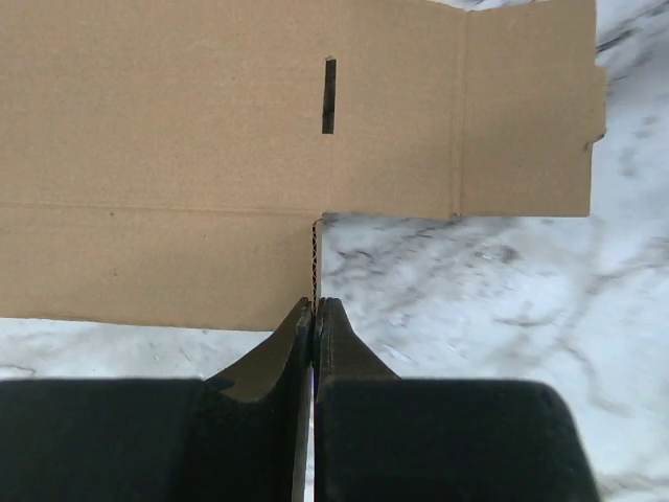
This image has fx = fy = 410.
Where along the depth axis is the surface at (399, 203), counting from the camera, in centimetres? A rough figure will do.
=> 16 centimetres
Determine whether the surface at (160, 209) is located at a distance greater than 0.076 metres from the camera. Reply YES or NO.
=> YES
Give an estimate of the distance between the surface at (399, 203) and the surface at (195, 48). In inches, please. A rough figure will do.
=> 4 inches
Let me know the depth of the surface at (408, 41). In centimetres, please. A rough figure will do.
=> 16 centimetres
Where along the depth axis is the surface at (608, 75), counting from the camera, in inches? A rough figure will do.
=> 7 inches
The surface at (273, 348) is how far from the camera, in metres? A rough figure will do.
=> 0.10 metres
